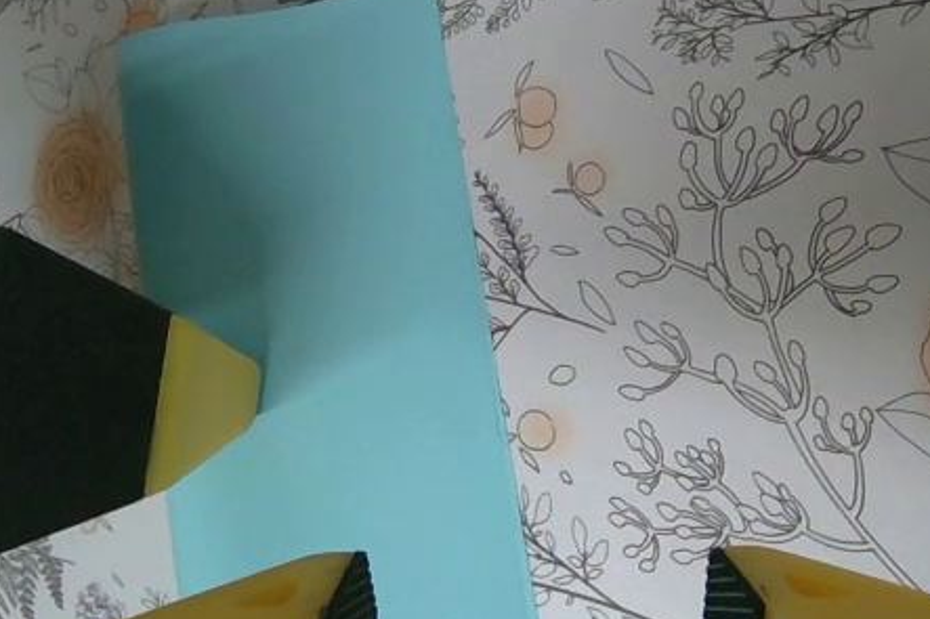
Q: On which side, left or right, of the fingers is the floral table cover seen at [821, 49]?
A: Right.
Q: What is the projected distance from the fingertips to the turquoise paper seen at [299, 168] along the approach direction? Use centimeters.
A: Around 13.1 centimeters.
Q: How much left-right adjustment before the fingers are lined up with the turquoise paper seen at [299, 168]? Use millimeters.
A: Left: 59 millimeters.
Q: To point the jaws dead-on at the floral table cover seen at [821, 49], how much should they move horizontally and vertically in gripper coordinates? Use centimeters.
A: Right: 5.3 centimeters, up: 4.6 centimeters.
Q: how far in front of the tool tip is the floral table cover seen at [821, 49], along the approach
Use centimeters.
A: Around 8.3 centimeters.
